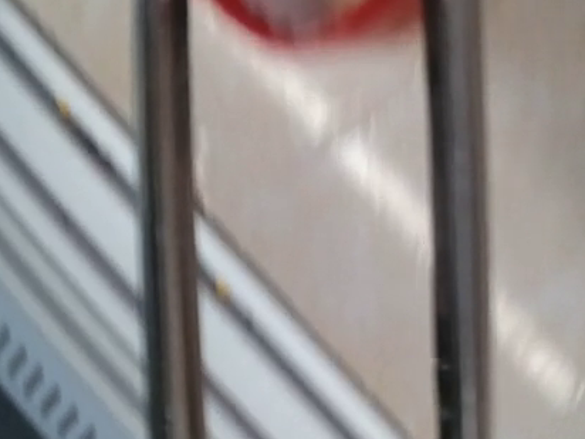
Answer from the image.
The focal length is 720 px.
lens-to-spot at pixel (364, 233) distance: 8.7 inches
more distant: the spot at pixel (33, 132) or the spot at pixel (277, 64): the spot at pixel (33, 132)
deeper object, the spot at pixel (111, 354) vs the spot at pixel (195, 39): the spot at pixel (111, 354)
